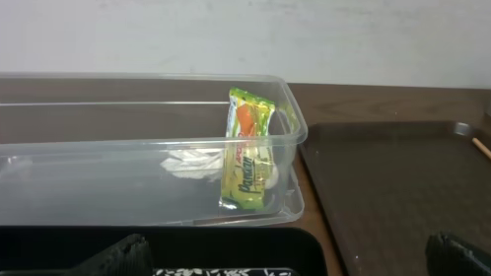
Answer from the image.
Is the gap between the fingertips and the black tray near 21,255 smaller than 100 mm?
no
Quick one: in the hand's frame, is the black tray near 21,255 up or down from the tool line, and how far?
down 116 mm
